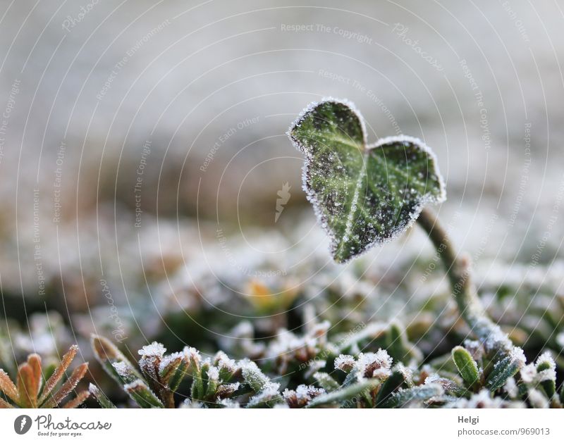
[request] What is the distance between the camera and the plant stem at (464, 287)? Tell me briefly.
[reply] That's 16.5 cm.
